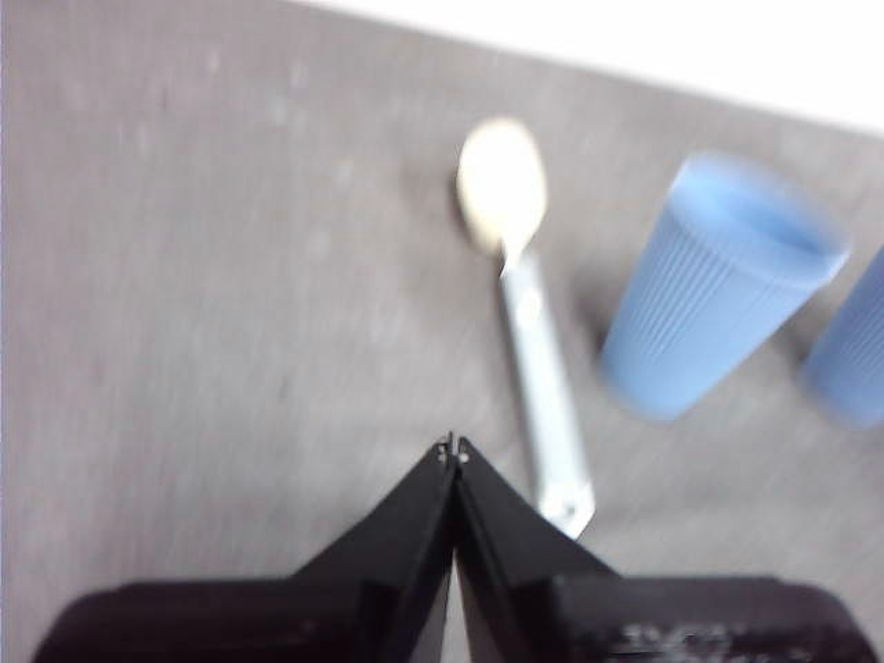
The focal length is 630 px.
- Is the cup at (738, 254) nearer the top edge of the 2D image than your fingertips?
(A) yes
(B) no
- A
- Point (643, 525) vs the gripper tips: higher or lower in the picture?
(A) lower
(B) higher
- A
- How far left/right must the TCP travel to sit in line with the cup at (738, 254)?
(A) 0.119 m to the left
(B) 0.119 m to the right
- B
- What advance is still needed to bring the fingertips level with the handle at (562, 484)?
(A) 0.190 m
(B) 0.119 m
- B
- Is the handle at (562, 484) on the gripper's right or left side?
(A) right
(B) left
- A
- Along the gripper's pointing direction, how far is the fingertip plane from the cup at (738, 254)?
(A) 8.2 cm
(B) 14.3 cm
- B
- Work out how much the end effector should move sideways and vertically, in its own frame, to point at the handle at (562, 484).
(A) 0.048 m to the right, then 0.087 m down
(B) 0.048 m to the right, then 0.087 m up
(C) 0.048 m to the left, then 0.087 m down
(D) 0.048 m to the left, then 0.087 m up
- A
